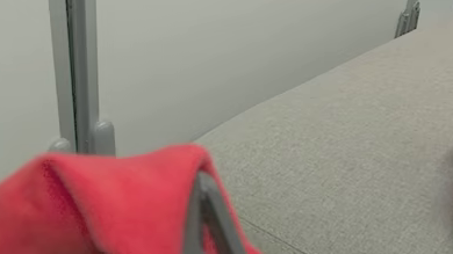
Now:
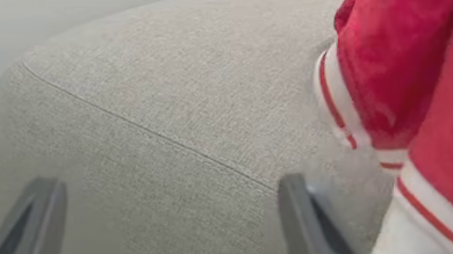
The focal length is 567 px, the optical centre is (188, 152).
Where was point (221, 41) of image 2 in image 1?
[352, 150]
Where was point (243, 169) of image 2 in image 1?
out of view
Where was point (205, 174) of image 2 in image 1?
out of view
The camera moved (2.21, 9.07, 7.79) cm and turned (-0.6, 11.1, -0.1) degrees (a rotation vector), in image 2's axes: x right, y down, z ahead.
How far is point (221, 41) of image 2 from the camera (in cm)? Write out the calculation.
Same point in image 1: (352, 150)
Lens distortion: small
Without the rotation = (352, 150) rotated by (0.6, -11.1, 0.1) degrees = (238, 144)
Disparity in y = 144 − 41 = 103 px
Pixels from centre = 144 − 152 = -8 px
Depth = (focal length × move down − pixels from centre × move ahead) ÷ disparity = (567 × 9.07 − (-8) × 7.79) ÷ 103 = (5142.69 − (-62.32)) ÷ 103 = 5205.01 ÷ 103 = 50.5 cm
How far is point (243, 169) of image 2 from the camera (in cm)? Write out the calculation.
Same point in image 1: out of view, so can't triangulate
Estimated depth ≈ 37.3 cm
